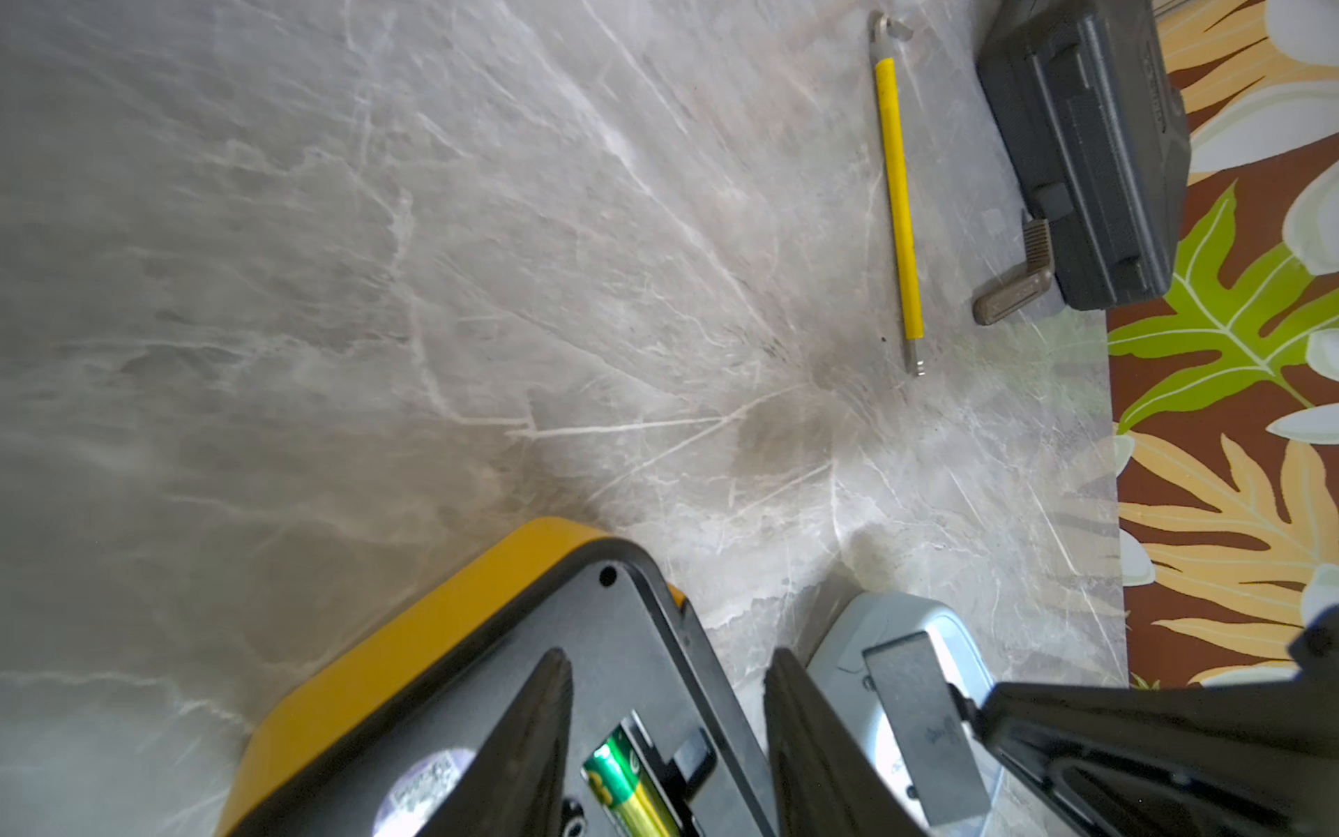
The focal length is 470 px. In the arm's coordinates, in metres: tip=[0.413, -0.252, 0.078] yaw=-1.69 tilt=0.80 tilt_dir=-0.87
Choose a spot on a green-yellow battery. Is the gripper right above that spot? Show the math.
Green-yellow battery: at (644, 800)
Going straight down, the gripper lands at: (603, 636)
Gap right in the image ≈ 0.014 m
Gap up in the image ≈ -0.043 m
Image right, in the arm's axes = (cos(yaw), sin(yaw)) = (cos(-1.69), sin(-1.69)) = (-0.119, -0.993)
Image up, in the arm's axes = (-sin(yaw), cos(yaw)) = (0.993, -0.119)
Move = gap right · image right + gap up · image up = 0.014 · (-0.119, -0.993) + (-0.043) · (0.993, -0.119) = (-0.044, -0.009) m
New position = tip + move = (0.413, -0.252) + (-0.044, -0.009) = (0.369, -0.261) m
Distance to move = √((-0.044)² + (-0.009)²) = 0.045 m
Lined up (within 0.02 m)? 0.045 ≥ 0.02, so no
